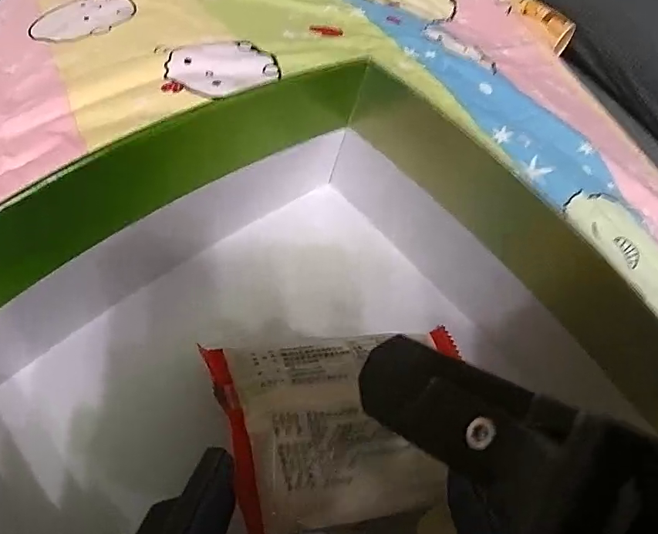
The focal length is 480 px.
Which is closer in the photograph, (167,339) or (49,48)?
(167,339)

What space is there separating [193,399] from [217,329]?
0.03 m

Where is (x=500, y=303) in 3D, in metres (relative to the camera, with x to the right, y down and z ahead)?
(0.066, 0.013, 0.174)

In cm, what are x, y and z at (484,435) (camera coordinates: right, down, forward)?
(2.4, 2.6, 6.8)

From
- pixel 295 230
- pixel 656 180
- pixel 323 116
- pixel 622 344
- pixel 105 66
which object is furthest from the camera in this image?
pixel 656 180

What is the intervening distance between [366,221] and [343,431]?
0.11m

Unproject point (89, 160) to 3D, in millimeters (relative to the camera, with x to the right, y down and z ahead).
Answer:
(-62, -30, 111)

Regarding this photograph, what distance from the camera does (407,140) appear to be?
0.17 metres

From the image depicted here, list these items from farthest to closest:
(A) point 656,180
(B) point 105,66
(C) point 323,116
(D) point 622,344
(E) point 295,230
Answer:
(A) point 656,180, (B) point 105,66, (E) point 295,230, (C) point 323,116, (D) point 622,344

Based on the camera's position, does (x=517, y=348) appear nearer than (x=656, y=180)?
Yes

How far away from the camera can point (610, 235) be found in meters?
0.28

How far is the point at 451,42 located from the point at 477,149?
12.02 inches

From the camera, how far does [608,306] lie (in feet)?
0.45

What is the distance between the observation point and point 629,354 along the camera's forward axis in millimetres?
135

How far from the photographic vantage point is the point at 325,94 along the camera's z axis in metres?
0.16

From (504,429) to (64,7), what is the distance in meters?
0.39

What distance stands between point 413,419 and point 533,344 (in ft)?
0.35

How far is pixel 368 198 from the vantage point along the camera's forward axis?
0.20m

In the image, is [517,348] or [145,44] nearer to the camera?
[517,348]

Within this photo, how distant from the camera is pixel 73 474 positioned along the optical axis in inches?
4.83

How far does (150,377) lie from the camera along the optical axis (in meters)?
0.15

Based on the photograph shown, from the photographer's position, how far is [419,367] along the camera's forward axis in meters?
0.09

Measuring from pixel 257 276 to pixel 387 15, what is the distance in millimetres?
304
